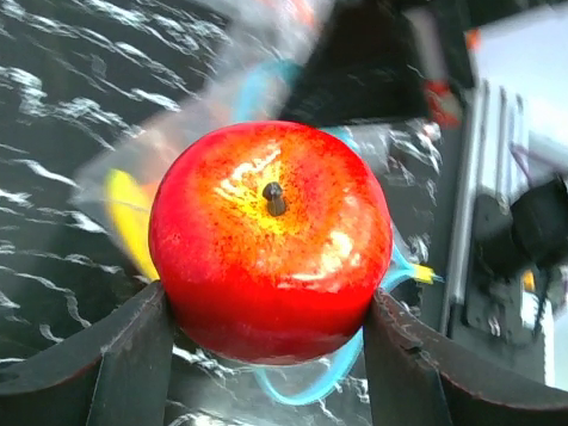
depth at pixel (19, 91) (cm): 50.5
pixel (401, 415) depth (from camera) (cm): 10.3
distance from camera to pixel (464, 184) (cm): 62.4
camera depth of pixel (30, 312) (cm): 40.0
